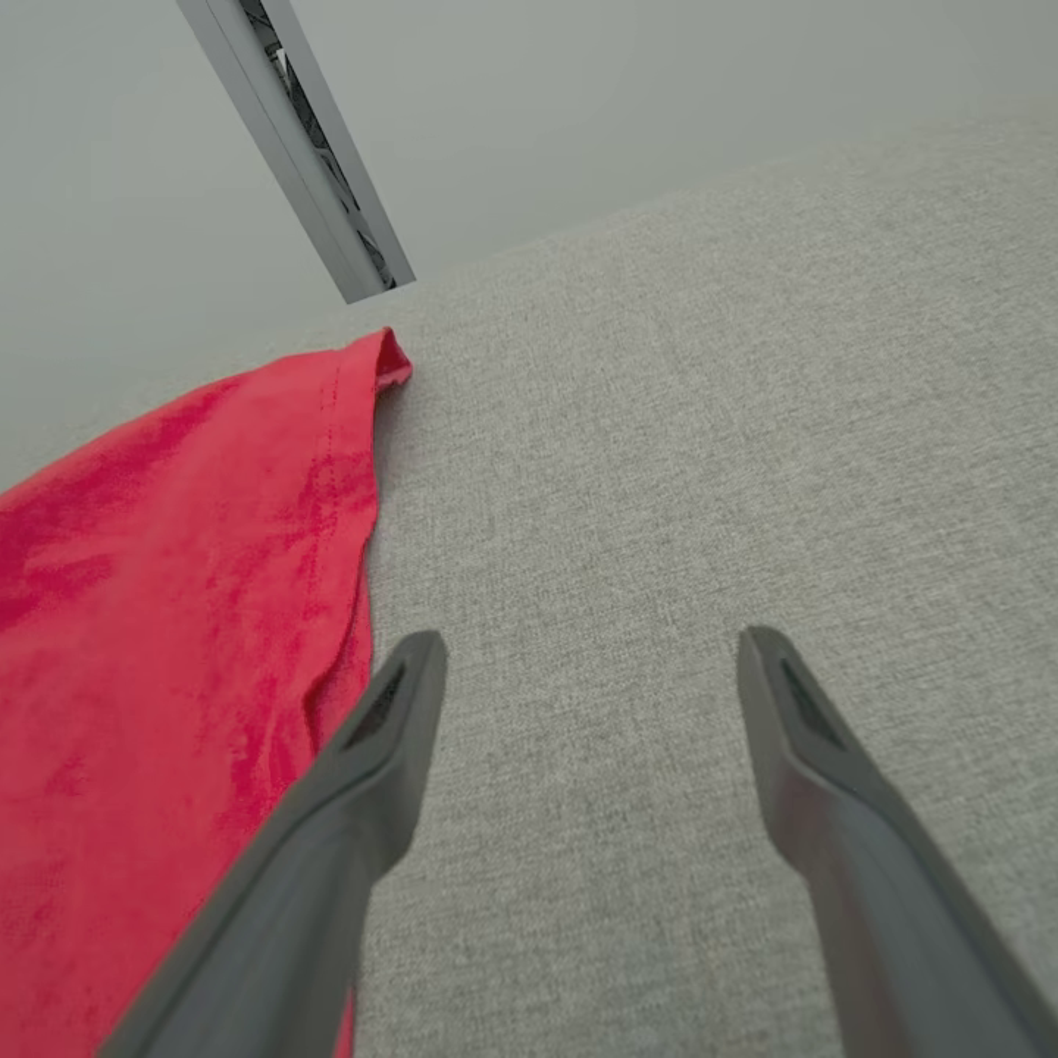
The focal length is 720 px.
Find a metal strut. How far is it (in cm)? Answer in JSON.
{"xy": [303, 147], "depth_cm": 54.2}
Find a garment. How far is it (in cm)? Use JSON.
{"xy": [83, 661], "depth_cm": 18.2}
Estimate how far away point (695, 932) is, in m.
0.118
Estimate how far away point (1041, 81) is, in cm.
55.6
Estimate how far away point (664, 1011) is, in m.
0.112
